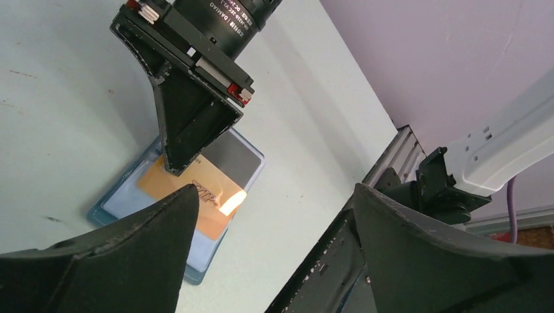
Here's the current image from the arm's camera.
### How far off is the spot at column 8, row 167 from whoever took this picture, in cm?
18.5 cm

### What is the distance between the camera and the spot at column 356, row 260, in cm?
37.7 cm

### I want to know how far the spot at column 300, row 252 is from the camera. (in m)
0.323 m

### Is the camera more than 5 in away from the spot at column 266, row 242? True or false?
true

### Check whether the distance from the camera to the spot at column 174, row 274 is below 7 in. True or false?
true

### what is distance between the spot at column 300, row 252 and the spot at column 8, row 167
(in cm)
26.8 cm

